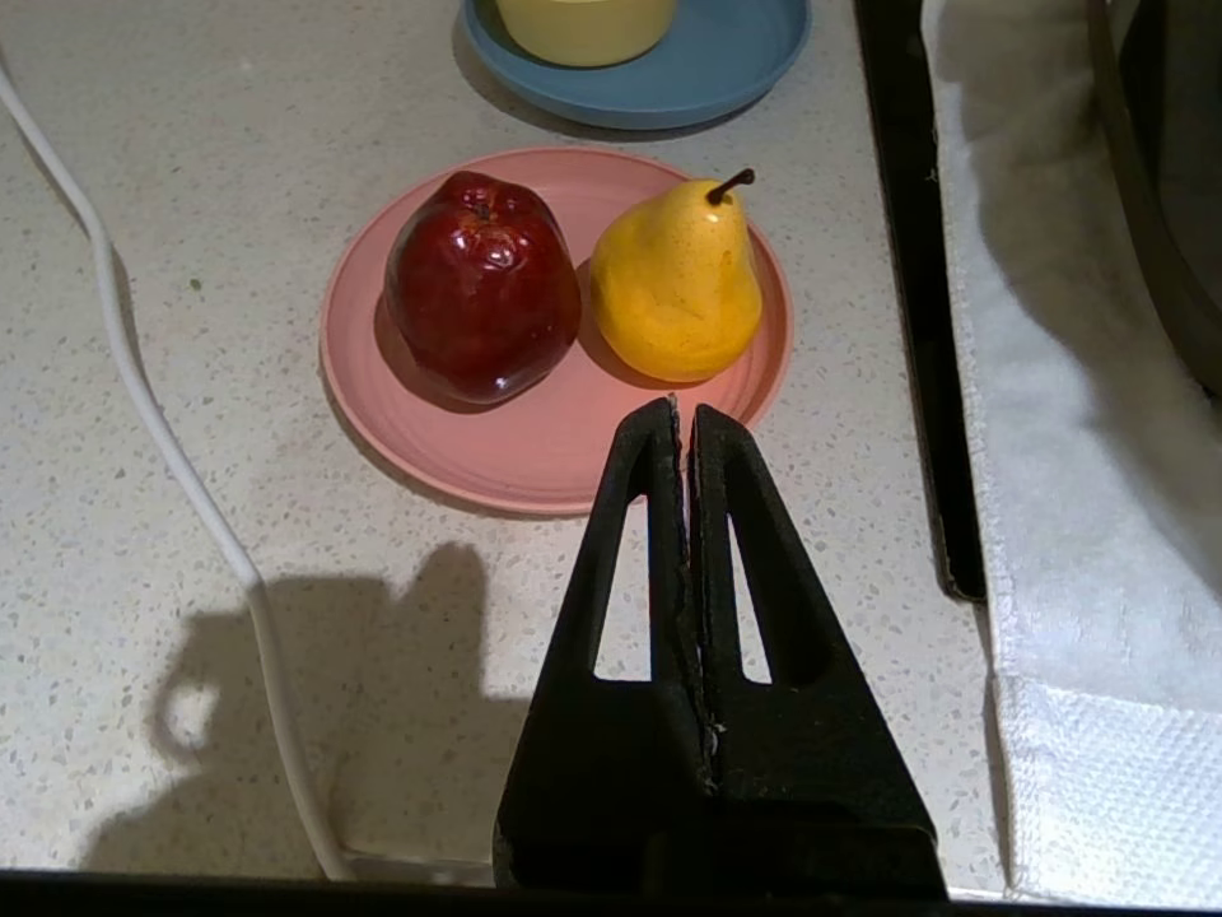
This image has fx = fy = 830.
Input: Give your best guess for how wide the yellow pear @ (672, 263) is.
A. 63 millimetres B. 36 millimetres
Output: A
